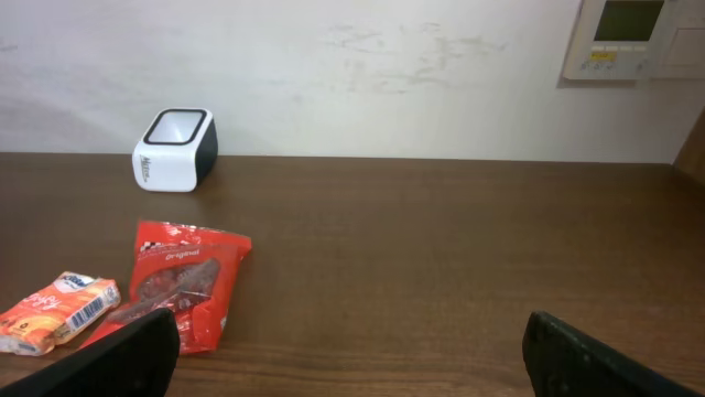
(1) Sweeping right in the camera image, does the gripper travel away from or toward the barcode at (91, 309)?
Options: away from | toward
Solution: away from
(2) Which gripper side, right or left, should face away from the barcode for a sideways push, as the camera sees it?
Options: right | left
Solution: right
